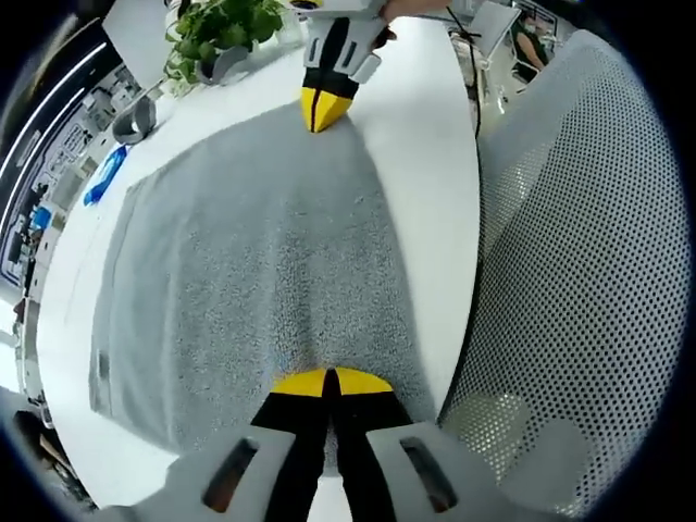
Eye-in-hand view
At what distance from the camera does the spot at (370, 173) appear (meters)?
0.174 m
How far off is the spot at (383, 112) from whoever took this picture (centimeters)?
20.9 cm
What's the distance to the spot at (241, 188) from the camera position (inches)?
7.2 in
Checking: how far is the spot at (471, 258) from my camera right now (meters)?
0.138 m
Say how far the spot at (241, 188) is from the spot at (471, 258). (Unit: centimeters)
19.3 cm
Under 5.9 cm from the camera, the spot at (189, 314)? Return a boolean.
false
